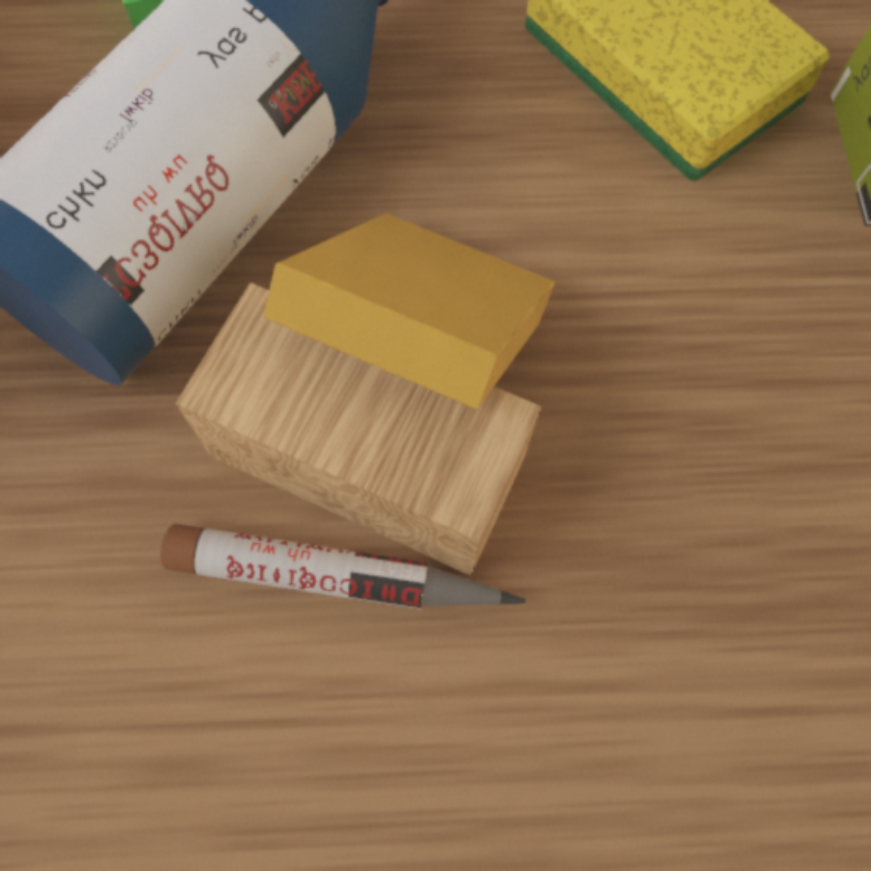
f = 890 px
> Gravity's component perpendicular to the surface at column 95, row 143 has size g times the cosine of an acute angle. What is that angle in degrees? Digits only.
4
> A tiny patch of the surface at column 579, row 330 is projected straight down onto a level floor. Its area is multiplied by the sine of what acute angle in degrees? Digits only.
90
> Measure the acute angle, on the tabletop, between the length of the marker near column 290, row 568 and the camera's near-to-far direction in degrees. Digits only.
84
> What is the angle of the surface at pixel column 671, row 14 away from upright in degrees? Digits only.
90
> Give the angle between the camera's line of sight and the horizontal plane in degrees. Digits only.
69
